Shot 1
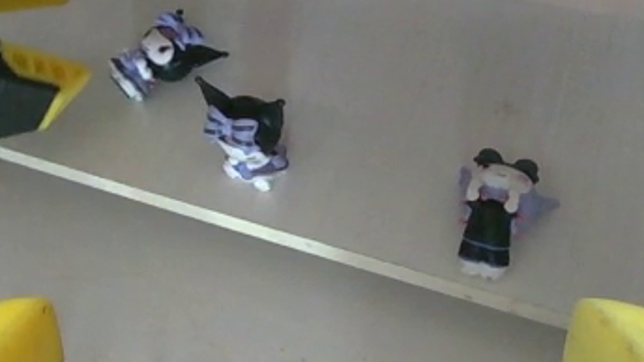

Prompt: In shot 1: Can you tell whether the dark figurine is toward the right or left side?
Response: right

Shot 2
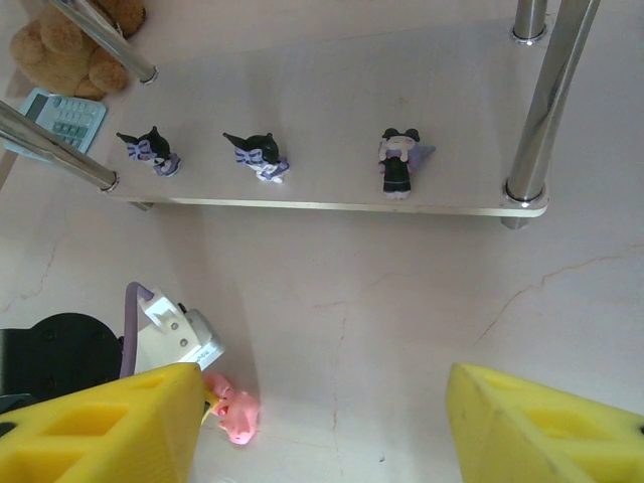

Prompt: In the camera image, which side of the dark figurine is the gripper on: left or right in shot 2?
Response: right

